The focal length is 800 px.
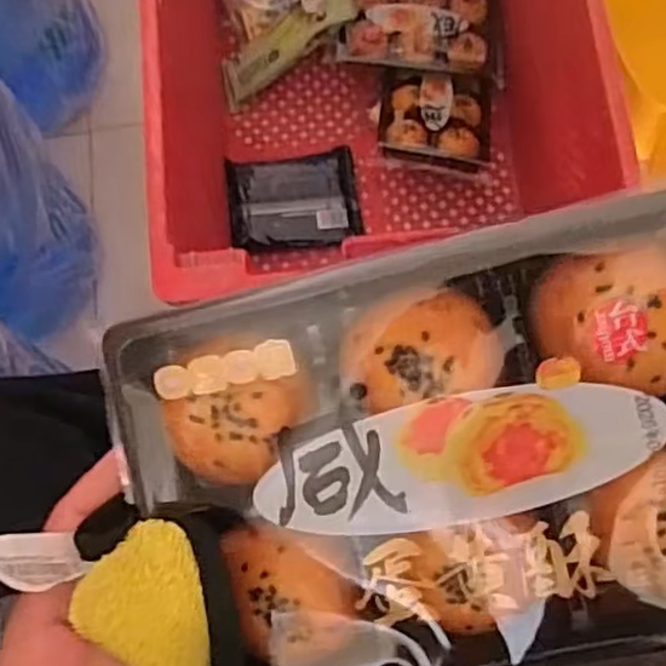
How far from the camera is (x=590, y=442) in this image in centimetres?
23.6

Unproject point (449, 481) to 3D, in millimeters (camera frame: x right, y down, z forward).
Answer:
(37, 47, 247)

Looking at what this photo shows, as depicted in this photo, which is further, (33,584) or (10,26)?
(10,26)

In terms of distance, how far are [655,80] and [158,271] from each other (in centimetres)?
59.5

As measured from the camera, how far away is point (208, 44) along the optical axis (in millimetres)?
1074

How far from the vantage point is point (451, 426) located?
0.807 ft

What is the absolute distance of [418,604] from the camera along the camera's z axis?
0.829 ft

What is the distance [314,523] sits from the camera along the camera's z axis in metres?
0.257

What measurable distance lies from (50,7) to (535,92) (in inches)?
22.99

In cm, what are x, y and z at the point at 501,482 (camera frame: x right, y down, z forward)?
(5.3, 4.7, 24.4)

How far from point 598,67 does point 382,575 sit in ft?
2.017

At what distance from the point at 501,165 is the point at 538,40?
0.589ft

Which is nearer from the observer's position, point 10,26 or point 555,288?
point 555,288

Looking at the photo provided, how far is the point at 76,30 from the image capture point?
1.037 m

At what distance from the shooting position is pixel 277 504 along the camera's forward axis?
259mm

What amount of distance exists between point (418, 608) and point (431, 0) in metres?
0.944

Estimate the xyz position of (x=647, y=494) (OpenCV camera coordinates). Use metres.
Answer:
(0.098, 0.050, 0.243)

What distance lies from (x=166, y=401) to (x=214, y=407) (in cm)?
1.6

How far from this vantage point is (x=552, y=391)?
0.238m

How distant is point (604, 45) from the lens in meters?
0.727
